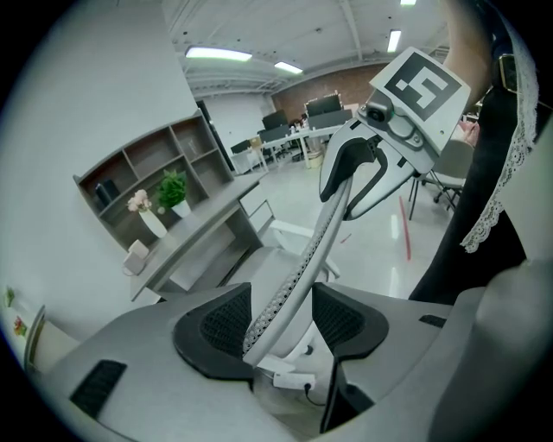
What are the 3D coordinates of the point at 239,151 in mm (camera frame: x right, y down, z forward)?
(-1112, -1982, 3361)

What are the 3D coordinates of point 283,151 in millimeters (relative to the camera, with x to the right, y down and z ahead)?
(172, -2465, 4277)

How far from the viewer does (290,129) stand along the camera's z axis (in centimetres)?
240.1

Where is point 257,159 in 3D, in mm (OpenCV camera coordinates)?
(-766, -2171, 4275)

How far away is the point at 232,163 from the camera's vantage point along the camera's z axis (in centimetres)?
374.7

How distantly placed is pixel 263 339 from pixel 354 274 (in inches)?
38.46

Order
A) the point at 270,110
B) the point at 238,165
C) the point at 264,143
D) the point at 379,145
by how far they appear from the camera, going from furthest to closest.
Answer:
the point at 270,110 → the point at 238,165 → the point at 264,143 → the point at 379,145

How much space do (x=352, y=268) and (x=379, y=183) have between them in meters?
0.94

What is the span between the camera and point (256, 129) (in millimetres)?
4158

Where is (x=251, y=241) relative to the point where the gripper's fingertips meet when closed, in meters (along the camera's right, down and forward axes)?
(-0.233, 0.110, 0.919)

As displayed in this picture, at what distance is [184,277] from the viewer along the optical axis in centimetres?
81.3

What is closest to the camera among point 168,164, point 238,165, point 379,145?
point 379,145

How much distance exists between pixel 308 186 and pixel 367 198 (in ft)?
6.87

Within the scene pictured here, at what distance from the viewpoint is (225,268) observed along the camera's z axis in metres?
0.89

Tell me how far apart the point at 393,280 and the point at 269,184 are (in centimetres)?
258.5

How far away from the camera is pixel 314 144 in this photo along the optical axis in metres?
2.49

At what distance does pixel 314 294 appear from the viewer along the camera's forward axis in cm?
8.5

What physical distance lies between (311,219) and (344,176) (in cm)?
131.3

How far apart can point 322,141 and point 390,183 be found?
10.931 feet

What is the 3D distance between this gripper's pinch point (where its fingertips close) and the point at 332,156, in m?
0.15

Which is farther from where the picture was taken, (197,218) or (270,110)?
(270,110)

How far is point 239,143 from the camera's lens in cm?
318.7

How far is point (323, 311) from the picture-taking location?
2.87 inches

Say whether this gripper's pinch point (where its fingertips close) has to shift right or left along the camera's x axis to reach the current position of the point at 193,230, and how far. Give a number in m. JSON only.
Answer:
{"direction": "left", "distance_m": 0.397}

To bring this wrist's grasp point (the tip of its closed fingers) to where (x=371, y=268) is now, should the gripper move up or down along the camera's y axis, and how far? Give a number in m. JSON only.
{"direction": "down", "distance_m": 0.290}

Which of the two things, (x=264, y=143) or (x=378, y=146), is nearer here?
(x=378, y=146)
